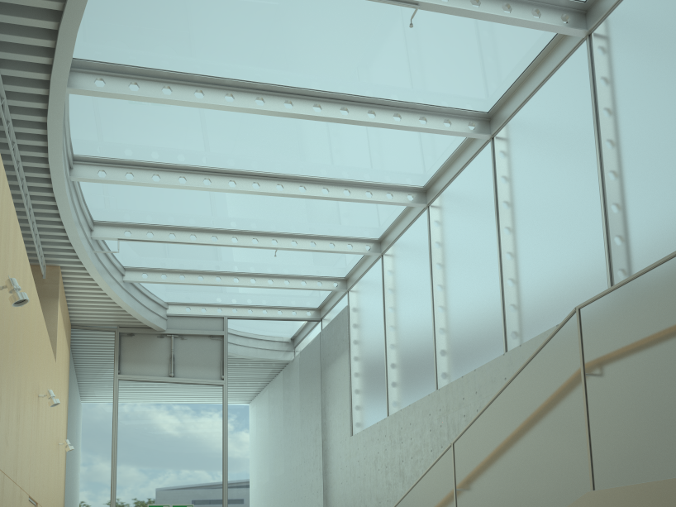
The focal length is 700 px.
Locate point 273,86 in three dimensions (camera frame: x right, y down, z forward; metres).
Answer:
(-0.63, -1.59, 7.74)

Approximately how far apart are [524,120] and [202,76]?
328cm

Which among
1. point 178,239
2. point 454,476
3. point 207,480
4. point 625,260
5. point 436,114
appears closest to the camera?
point 454,476

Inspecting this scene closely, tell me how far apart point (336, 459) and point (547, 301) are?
674 centimetres

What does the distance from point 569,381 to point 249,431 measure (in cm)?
1009

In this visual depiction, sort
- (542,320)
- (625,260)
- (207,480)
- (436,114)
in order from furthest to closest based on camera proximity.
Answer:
(207,480) > (436,114) > (542,320) > (625,260)

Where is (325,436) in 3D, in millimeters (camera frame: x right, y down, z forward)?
(-257, 3472, 13302)

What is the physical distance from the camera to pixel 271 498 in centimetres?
1267

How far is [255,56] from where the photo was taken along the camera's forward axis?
7.31m

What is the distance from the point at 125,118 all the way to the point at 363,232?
425 centimetres

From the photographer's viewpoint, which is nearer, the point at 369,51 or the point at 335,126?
the point at 369,51

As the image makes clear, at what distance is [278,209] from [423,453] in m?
3.93

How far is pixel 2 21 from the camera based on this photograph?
19.4 ft

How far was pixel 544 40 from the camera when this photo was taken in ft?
24.4

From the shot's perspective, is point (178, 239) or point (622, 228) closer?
point (622, 228)

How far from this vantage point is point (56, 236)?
9497 mm

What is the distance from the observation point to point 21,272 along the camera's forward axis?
621cm

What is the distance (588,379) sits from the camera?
3.67 meters

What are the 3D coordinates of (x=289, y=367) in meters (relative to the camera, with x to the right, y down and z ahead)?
(-0.96, 2.21, 13.87)

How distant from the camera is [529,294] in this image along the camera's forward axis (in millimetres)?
7250

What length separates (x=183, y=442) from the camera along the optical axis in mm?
12634

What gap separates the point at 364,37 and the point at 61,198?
3.77m
